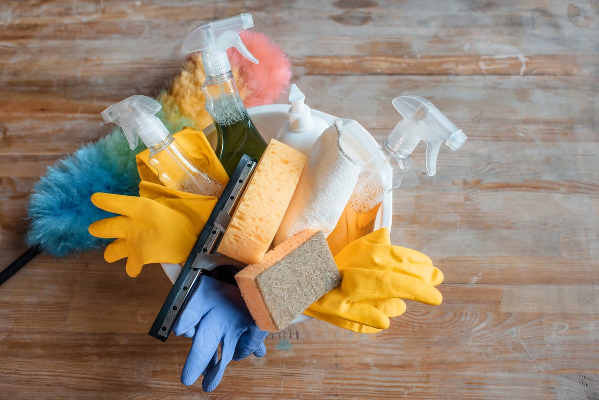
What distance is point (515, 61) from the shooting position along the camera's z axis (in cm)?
68

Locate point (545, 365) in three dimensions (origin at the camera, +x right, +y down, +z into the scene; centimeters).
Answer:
(32, 22, 58)

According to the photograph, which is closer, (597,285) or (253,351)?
(253,351)

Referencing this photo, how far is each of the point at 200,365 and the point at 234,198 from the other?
16 centimetres

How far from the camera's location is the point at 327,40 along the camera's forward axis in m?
0.68

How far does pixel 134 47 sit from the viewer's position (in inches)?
27.5

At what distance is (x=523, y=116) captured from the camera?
0.65 meters

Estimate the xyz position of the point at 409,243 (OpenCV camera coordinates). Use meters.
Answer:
(0.15, 0.06, 0.61)

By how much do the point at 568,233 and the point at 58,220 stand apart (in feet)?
2.23

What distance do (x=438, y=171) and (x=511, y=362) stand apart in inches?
10.6

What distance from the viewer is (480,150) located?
0.64 meters

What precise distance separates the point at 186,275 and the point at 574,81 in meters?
0.62

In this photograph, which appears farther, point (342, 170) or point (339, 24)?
point (339, 24)

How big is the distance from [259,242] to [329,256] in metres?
0.07

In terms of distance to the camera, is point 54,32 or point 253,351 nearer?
point 253,351

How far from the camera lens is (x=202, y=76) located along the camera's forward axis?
0.60 m

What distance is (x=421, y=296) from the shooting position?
42 cm

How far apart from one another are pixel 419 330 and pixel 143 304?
368mm

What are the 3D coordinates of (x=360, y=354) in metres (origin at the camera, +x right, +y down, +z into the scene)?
(0.08, 0.20, 0.59)

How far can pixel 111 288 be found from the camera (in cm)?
60

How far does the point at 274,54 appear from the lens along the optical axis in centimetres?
63

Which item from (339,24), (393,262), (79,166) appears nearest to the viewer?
(393,262)

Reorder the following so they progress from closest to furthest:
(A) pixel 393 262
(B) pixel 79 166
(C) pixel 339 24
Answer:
(A) pixel 393 262 → (B) pixel 79 166 → (C) pixel 339 24
